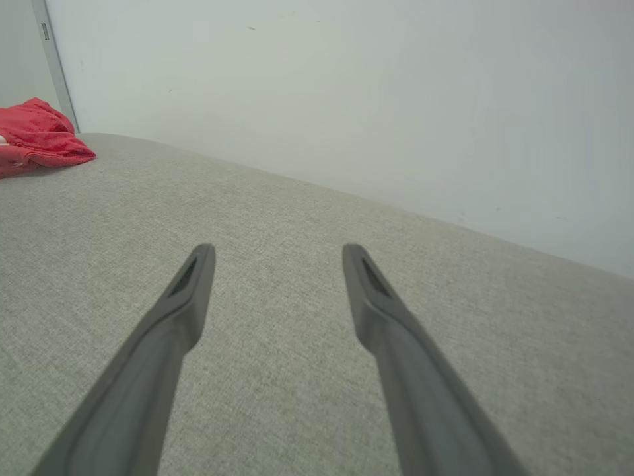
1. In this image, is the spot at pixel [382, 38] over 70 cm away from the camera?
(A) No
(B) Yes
(A) No
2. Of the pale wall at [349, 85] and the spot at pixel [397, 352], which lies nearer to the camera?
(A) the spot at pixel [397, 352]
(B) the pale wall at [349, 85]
(A) the spot at pixel [397, 352]
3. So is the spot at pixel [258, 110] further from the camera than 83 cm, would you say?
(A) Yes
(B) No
(B) No
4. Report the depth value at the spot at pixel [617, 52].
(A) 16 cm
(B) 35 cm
(B) 35 cm
